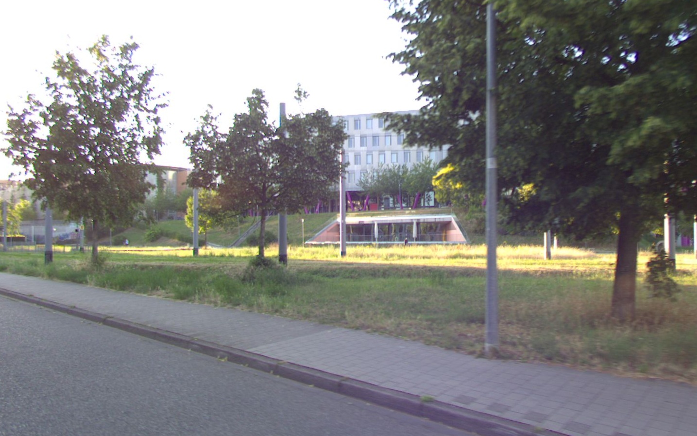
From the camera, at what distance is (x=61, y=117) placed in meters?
16.2

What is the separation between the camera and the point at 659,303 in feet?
23.1

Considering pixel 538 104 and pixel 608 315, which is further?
pixel 608 315

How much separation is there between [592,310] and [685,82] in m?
3.83

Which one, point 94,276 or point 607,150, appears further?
point 94,276

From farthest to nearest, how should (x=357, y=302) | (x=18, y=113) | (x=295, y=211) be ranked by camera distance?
(x=18, y=113), (x=295, y=211), (x=357, y=302)

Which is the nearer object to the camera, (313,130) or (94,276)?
(313,130)

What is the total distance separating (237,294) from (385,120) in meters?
5.34

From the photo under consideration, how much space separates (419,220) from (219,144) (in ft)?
212

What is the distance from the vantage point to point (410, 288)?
13.1 meters

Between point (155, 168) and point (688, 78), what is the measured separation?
52.5 ft

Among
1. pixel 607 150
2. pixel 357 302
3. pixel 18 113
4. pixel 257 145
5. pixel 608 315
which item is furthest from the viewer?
pixel 18 113

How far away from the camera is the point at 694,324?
21.4 feet

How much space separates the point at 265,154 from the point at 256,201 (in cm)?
151

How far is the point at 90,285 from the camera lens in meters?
14.6

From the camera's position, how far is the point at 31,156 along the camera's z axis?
16.2 meters

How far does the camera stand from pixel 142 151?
19985 millimetres

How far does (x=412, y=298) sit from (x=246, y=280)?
5.23 m

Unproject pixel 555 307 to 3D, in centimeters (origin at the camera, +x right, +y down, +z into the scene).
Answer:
(376, 158, 861)

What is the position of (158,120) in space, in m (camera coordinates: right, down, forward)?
(-7.53, -3.73, 19.63)

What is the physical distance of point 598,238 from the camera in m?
8.79

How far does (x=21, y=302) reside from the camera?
12.6m

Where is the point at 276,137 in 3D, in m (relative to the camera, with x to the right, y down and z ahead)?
(-2.17, -2.35, 14.70)
